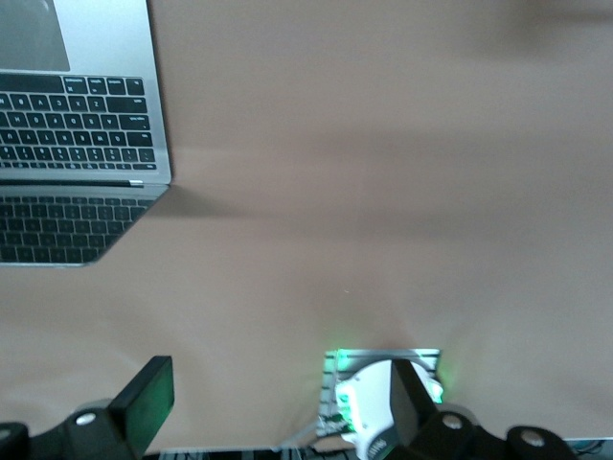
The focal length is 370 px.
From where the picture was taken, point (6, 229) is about 30.8 cm away.
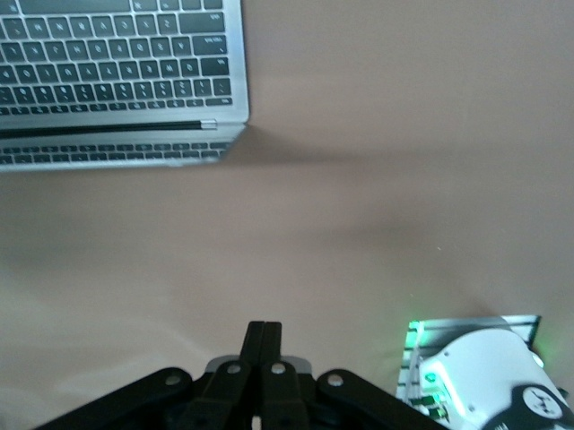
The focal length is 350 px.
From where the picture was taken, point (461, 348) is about 49.2 cm away.
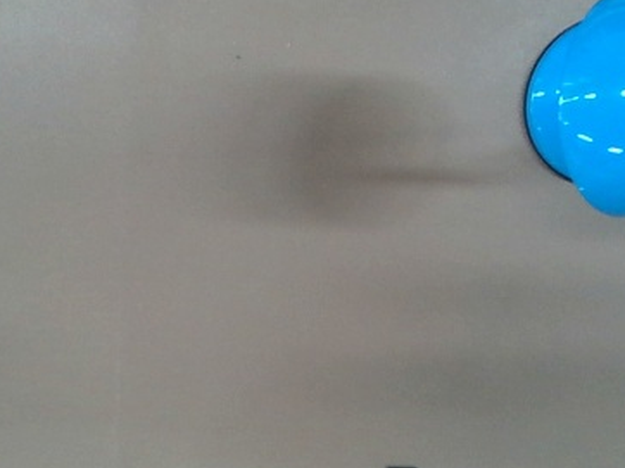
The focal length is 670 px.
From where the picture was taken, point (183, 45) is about 53.8 cm away.
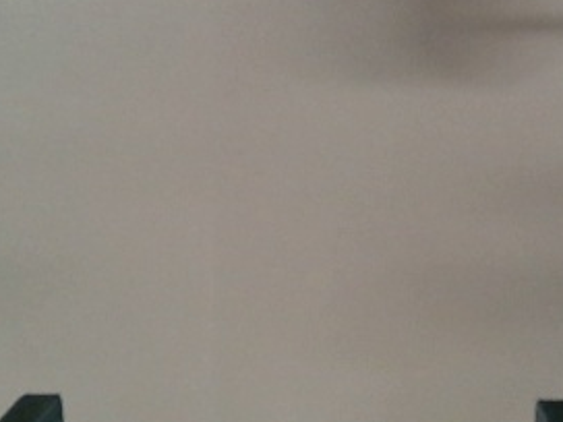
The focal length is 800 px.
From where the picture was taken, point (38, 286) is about 64.2 cm away.
